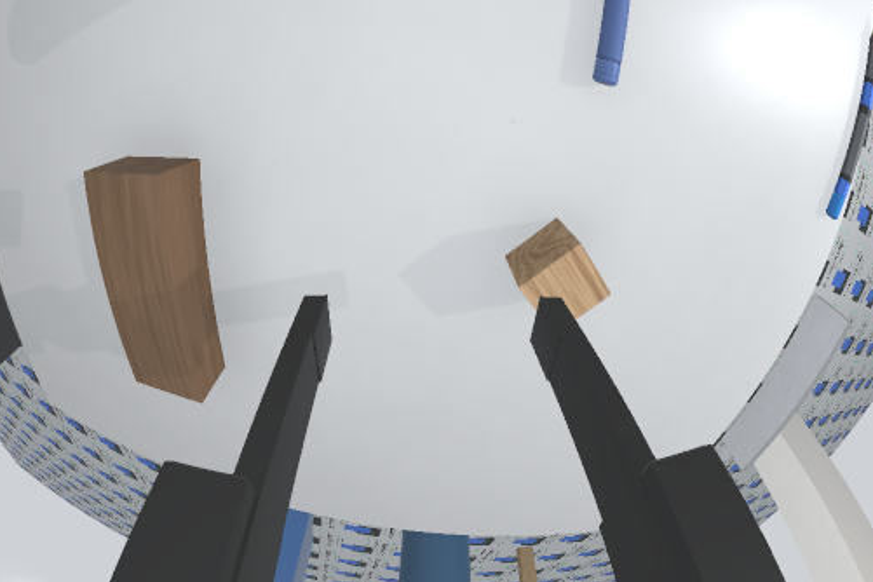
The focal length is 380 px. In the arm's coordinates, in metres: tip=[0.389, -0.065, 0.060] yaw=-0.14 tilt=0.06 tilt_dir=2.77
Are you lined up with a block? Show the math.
Block: at (556, 270)
Where the gripper would land: (433, 256)
Offset right in the image ≈ 0.042 m
Offset up in the image ≈ 0.008 m (as if seen from straight overhead; perspective puts the point's pixel below the landing spot)
Image right, in the arm's axes = (cos(yaw), sin(yaw)) = (cos(-0.14), sin(-0.14)) = (0.990, -0.140)
Image up, in the arm's axes = (-sin(yaw), cos(yaw)) = (0.140, 0.990)
Move = offset right × image right + offset up × image up = 0.042 × (0.990, -0.140) + 0.008 × (0.140, 0.990) = (0.043, 0.002) m
New position = tip + move = (0.389, -0.065) + (0.043, 0.002) = (0.432, -0.063) m
Distance to move = √(0.043² + 0.002²) = 0.043 m
Lined up (within 0.02 m)? 0.043 ≥ 0.02, so no
